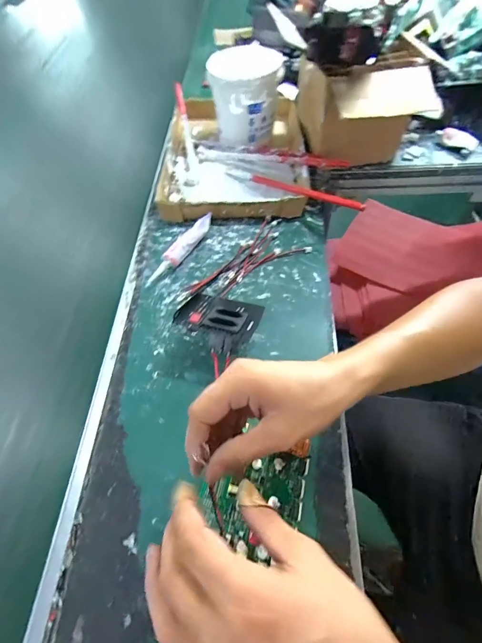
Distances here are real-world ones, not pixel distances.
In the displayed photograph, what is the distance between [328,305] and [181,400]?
0.720 ft

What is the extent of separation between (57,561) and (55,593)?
0.024m

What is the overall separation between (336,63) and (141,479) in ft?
1.862

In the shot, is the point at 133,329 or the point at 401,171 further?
the point at 401,171

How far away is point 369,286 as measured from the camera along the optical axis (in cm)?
100.8

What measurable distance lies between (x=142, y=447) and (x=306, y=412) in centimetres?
20.8

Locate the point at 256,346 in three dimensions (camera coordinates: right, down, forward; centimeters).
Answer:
(1.9, 3.1, 40.4)

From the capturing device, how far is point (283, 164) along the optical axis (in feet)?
1.899

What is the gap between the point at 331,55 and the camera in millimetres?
430

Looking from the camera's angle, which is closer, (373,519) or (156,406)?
(156,406)

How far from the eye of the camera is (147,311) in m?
0.441

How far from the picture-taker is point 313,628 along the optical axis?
155mm

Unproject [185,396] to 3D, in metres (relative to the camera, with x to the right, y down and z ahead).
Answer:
(-0.064, 0.086, 0.375)

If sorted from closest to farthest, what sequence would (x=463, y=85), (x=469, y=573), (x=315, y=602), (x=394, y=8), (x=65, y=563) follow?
(x=315, y=602) < (x=65, y=563) < (x=469, y=573) < (x=394, y=8) < (x=463, y=85)

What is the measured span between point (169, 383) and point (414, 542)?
412 mm

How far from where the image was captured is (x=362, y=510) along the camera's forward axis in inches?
19.72

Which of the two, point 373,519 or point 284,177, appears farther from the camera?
point 284,177

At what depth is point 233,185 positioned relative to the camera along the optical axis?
57.2 centimetres

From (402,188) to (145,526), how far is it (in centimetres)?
64.9

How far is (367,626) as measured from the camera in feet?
0.539

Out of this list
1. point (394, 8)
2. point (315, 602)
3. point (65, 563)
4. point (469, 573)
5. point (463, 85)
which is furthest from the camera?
point (463, 85)

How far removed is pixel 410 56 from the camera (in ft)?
1.431

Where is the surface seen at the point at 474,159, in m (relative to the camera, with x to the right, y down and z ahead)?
(0.383, -0.266, 0.540)
